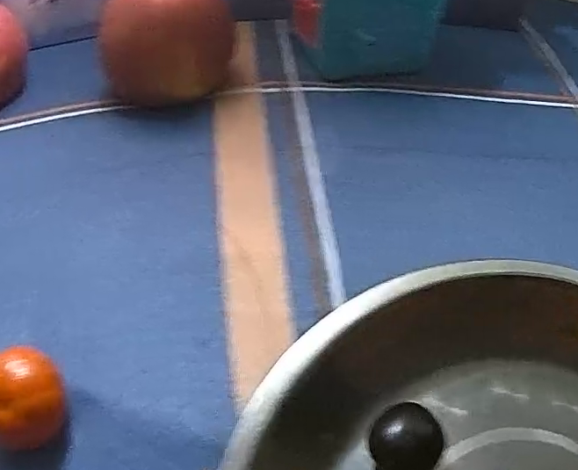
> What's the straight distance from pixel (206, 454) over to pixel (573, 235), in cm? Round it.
Around 21 centimetres.
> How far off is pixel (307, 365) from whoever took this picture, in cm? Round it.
That's 17 centimetres.
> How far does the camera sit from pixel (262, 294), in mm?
Roughly 223 millimetres.
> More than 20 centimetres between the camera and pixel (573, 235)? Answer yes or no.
Yes
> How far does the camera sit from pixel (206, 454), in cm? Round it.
Looks like 18 centimetres.
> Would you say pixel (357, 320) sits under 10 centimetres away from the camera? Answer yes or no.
No
